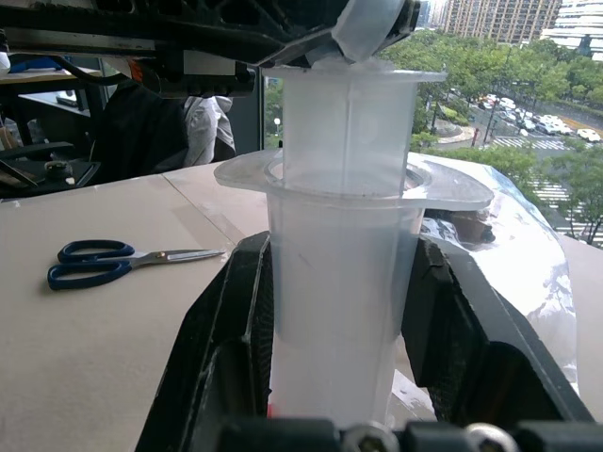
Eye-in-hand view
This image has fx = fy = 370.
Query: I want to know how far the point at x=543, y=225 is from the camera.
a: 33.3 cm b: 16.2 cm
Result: a
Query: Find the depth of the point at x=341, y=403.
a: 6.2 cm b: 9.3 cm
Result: b
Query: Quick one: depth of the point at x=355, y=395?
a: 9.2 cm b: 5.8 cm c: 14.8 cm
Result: a
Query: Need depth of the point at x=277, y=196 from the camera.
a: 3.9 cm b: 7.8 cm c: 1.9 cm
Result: b
